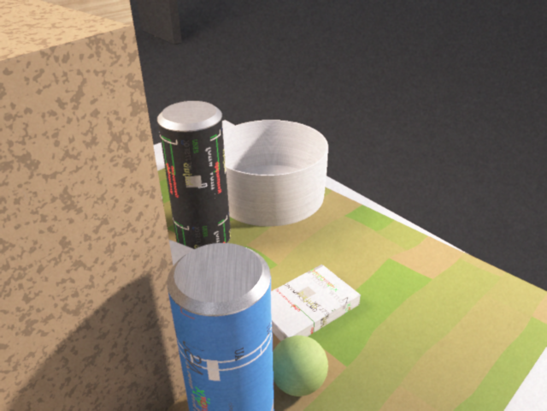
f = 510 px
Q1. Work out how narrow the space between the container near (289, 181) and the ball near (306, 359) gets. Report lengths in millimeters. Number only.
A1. 165

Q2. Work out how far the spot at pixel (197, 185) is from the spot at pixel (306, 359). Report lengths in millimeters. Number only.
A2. 176

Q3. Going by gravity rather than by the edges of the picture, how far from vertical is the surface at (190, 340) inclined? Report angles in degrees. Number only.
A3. 0

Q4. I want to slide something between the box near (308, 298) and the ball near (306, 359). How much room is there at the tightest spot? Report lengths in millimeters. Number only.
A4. 12

